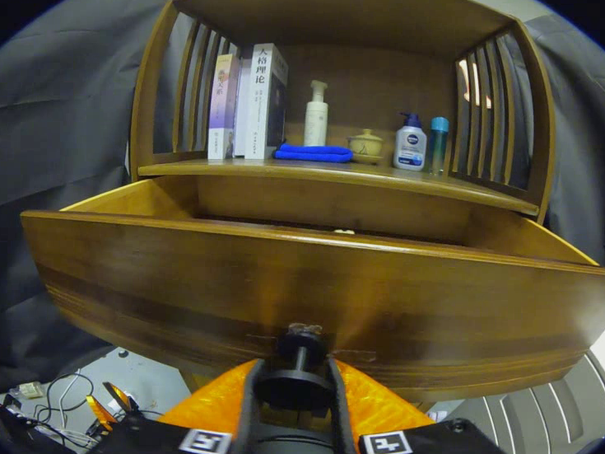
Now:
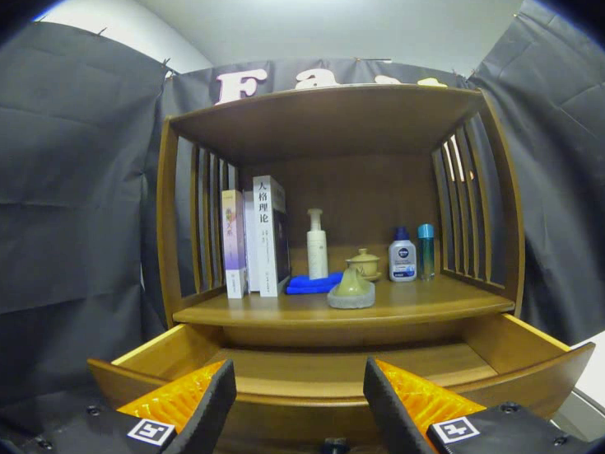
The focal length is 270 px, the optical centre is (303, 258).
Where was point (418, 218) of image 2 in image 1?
[432, 116]
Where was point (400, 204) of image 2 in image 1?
[414, 102]
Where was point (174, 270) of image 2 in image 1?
[150, 124]
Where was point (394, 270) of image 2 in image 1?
[400, 155]
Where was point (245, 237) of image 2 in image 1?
[237, 100]
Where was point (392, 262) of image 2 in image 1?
[398, 147]
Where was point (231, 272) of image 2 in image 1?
[215, 131]
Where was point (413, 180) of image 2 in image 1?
[432, 79]
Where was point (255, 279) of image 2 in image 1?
[241, 141]
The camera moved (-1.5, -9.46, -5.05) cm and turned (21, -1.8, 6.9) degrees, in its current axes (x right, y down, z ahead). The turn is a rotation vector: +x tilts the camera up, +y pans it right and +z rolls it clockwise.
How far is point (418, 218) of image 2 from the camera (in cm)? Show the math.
Match in image 1: (432, 116)
Lens distortion: too large to triangulate
Depth by eye ≈ 64.1 cm
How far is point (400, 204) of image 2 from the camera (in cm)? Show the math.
Match in image 1: (414, 102)
Lens distortion: too large to triangulate
Depth by eye ≈ 64.7 cm
